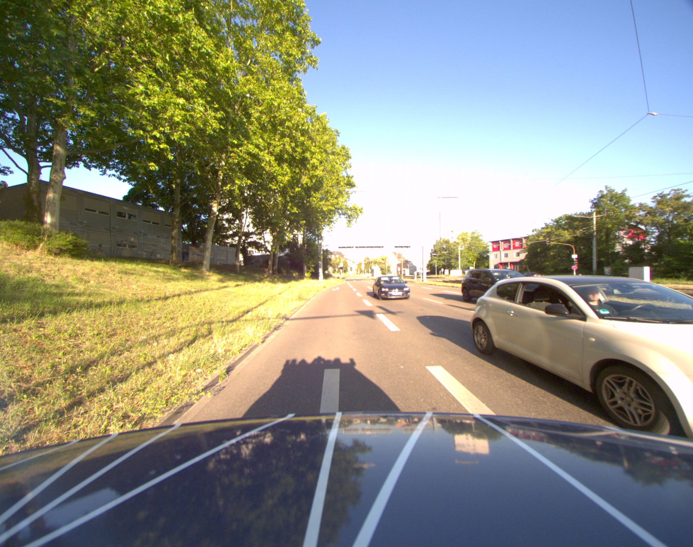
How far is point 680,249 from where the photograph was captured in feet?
109

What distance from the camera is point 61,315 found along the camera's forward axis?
5.77m

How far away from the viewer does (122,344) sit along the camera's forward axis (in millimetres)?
5330

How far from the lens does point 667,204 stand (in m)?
35.4

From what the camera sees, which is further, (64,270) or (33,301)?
(64,270)

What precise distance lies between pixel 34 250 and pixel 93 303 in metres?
5.57

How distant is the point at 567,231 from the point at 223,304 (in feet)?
192

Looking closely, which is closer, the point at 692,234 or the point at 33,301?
the point at 33,301

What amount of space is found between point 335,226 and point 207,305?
67.8 feet

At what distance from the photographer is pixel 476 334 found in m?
5.05

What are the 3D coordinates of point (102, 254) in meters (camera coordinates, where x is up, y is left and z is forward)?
(1.73, 22.24, 23.75)

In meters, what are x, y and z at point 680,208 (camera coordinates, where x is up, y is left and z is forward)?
(8.24, -42.26, 35.36)

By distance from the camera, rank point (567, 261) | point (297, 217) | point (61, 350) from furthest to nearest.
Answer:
point (567, 261) → point (297, 217) → point (61, 350)

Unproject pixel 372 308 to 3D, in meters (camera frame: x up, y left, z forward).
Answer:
(-1.69, -1.23, 12.77)

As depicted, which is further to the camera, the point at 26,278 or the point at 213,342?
the point at 26,278

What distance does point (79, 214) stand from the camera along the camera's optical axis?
72.8ft

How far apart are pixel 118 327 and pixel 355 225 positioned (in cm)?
3625

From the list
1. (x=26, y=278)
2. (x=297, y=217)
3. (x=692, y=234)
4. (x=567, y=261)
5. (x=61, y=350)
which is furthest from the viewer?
(x=567, y=261)

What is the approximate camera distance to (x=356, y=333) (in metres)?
7.66

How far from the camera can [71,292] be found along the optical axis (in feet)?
25.6

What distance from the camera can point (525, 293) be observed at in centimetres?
422

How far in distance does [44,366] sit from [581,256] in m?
65.7

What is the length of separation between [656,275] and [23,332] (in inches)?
2131
